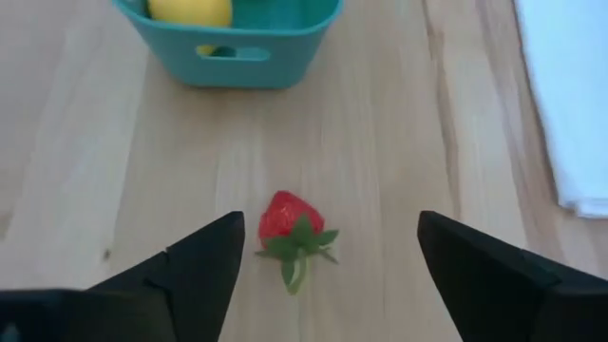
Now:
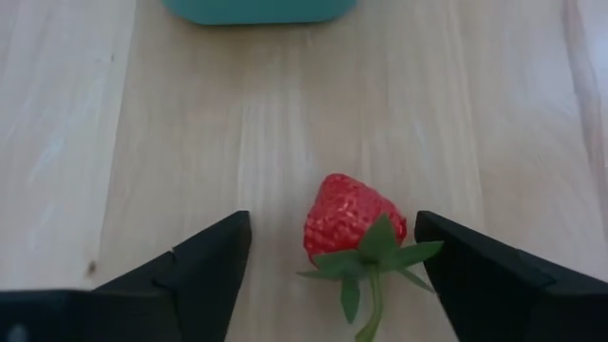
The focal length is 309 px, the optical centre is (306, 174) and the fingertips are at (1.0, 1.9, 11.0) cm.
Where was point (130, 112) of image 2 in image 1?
[138, 145]
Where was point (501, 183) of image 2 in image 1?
[393, 199]
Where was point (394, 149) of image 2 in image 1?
[324, 176]
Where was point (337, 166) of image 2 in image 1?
[285, 186]
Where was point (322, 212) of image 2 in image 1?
[270, 213]
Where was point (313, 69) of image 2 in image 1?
[271, 121]
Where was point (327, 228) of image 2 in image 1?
[272, 222]
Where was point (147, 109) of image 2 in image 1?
[151, 143]
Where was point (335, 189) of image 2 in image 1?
[280, 199]
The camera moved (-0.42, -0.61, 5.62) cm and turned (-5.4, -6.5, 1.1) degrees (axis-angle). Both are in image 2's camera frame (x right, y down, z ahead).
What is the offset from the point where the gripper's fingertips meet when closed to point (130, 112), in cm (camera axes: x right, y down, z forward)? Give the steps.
Same point in image 1: (138, 145)
Lens distortion: small
Corrected for the turn = (138, 145) rotated by (5.4, 6.5, -1.1) degrees = (178, 120)
Parallax in x = 178 - 130 = 48 px
Pixels from centre = 178 - 306 = -128 px
Depth = (focal length * move right - pixels from centre * move ahead) / parallax = (309 * (-0.42) - (-128) * 5.62) / 48 = (-129.78 - (-719.36)) / 48 = 589.58 / 48 = 12.3 cm
Right of the camera = (x - centre x) * depth / focal length = (130 - 306) * 12.3 / 309 = -7.0 cm
Down from the camera = (y - centre y) * depth / focal length = (112 - 174) * 12.3 / 309 = -2.5 cm
From the fingertips = (right, down, depth) - fingertips = (-7.0, -2.5, 12.3) - (1.0, 1.9, 11.0) = (-8.0, -4.4, 1.3) cm
Is that point where the fingertips would close? no
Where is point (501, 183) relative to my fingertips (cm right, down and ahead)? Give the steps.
Same point in image 1: (393, 199)
Lens distortion: small
Corrected for the turn = (393, 199) rotated by (5.4, 6.5, -1.1) degrees = (432, 168)
Parallax in x = 432 - 501 = -69 px
Pixels from centre = 432 - 306 = 126 px
Depth = (focal length * move right - pixels from centre * move ahead) / parallax = (309 * (-0.42) - 126 * 5.62) / (-69) = (-129.78 - 708.12) / (-69) = -837.9 / (-69) = 12.1 cm
Right of the camera = (x - centre x) * depth / focal length = (501 - 306) * 12.1 / 309 = 7.6 cm
Down from the camera = (y - centre y) * depth / focal length = (183 - 174) * 12.1 / 309 = 0.4 cm
From the fingertips = (right, down, depth) - fingertips = (7.6, 0.4, 12.1) - (1.0, 1.9, 11.0) = (6.6, -1.5, 1.1) cm
Is that point where the fingertips would close? no
